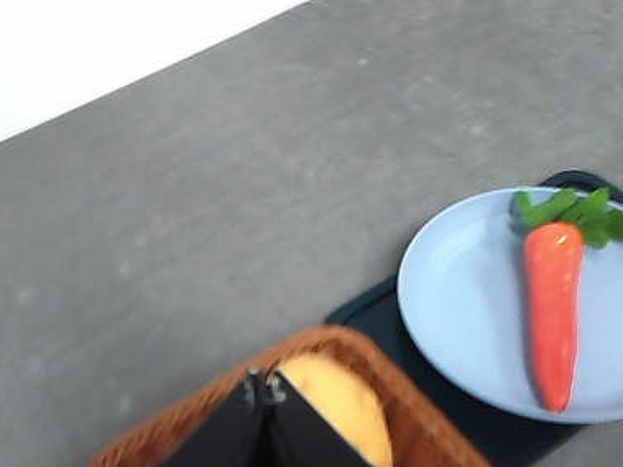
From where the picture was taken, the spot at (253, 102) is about 73 cm away.
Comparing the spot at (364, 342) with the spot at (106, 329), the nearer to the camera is the spot at (364, 342).
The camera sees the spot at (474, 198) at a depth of 58 cm.
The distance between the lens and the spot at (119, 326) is 56 cm.
